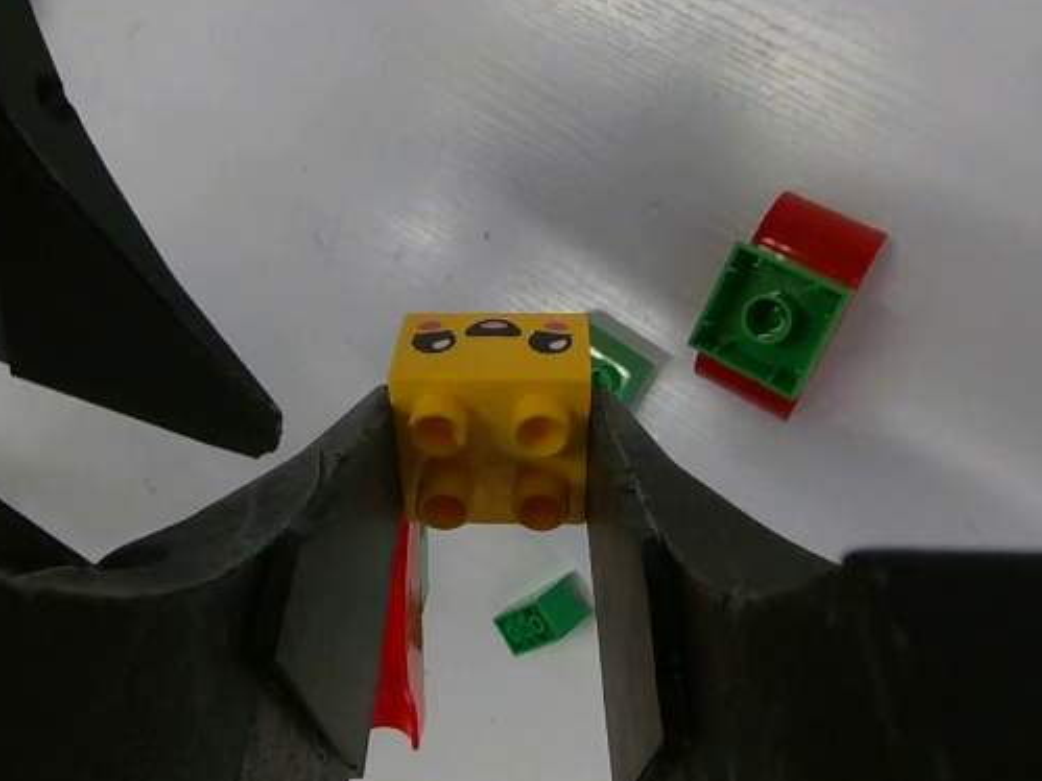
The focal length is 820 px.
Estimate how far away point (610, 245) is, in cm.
27.6
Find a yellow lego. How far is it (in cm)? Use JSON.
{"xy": [491, 389], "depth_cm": 12.6}
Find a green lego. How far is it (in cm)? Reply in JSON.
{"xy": [769, 320], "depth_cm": 22.0}
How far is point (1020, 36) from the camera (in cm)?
21.8
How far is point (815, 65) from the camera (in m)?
0.242
